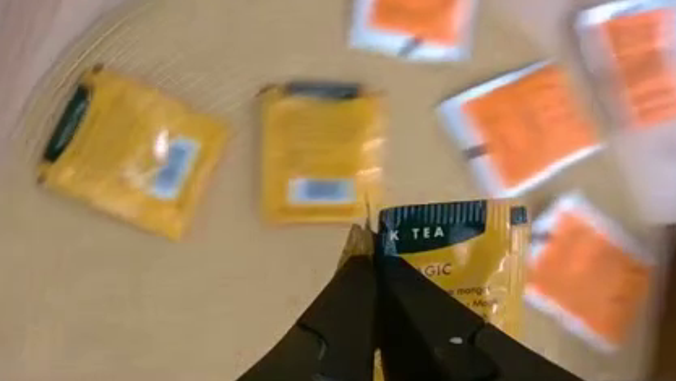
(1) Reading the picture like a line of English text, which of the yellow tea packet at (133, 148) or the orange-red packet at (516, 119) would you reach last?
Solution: the orange-red packet
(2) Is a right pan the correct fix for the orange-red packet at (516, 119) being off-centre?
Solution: yes
